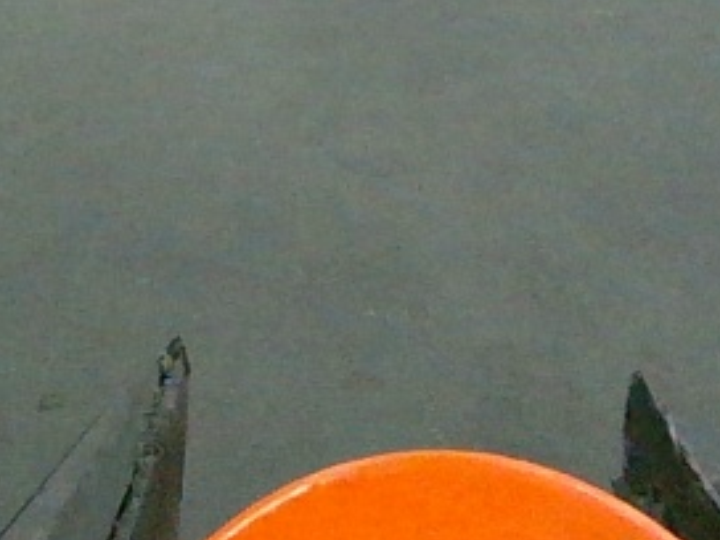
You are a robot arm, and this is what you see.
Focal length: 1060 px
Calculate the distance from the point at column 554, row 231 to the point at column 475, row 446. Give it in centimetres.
Best guess: 15.1 cm.
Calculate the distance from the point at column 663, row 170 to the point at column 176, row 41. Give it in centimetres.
Best guess: 30.4 cm.
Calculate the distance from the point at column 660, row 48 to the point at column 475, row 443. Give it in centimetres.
Best guess: 39.1 cm.
